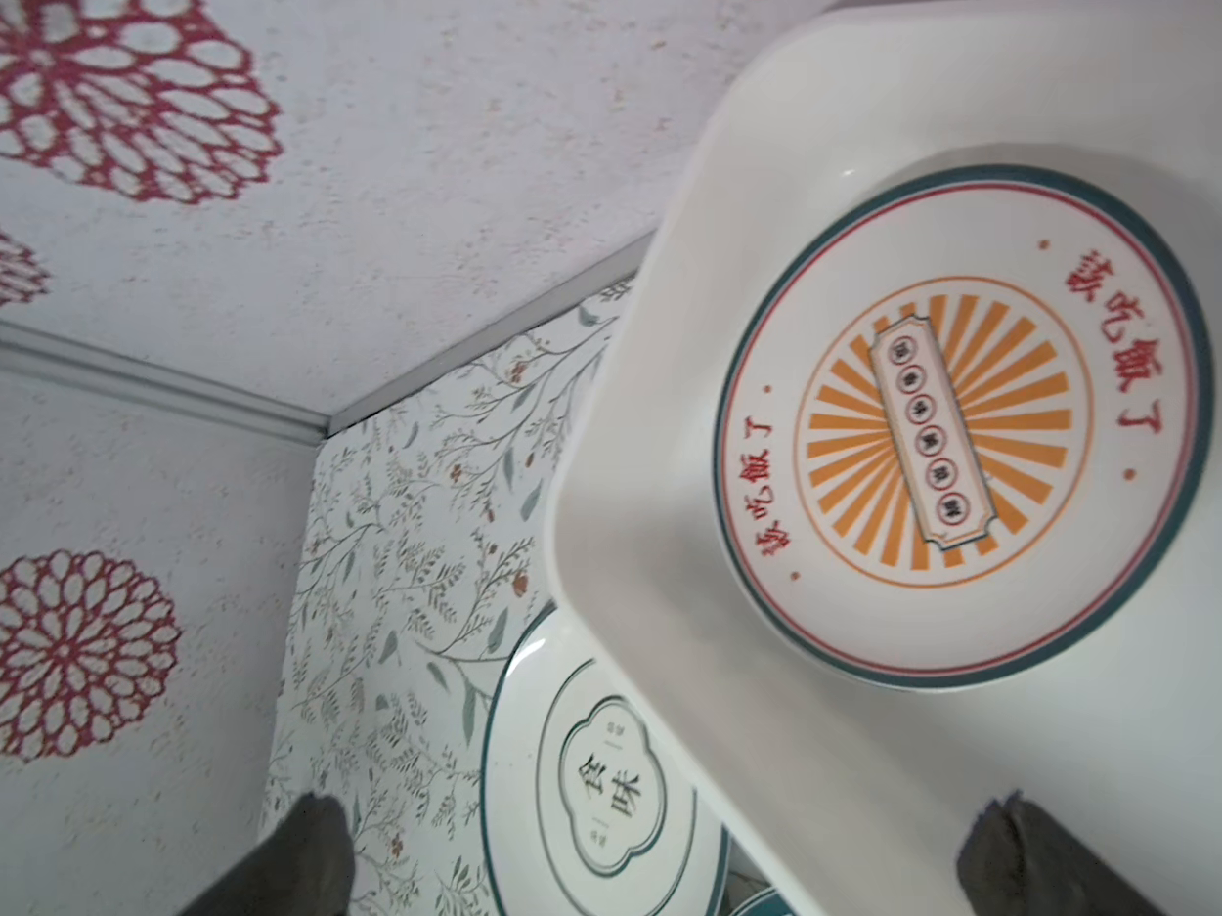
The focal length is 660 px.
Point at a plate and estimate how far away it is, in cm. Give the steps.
Location: (966, 414)
Opposite edges: (762, 301), (1165, 548)
Size in the image = sqrt((1165 - 762)^2 + (548 - 301)^2) = 473 px
Real size: about 17.9 cm
Distance from the camera = focal length * real size / size in the image = 660 * 17.9 / 473 = 25.0 cm
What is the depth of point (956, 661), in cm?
21.6
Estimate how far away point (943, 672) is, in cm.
21.6
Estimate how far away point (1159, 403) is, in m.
0.194
